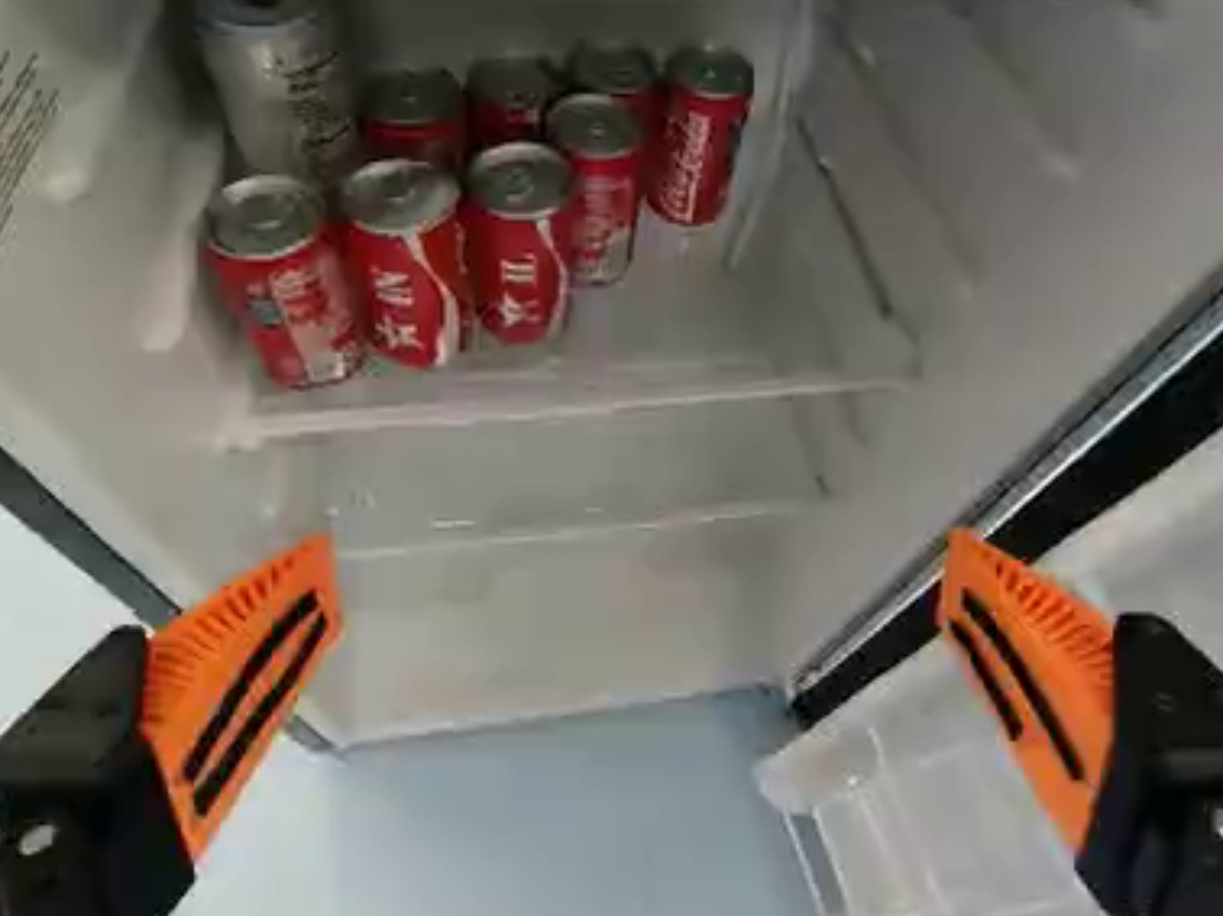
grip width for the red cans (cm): 5
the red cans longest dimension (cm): 11
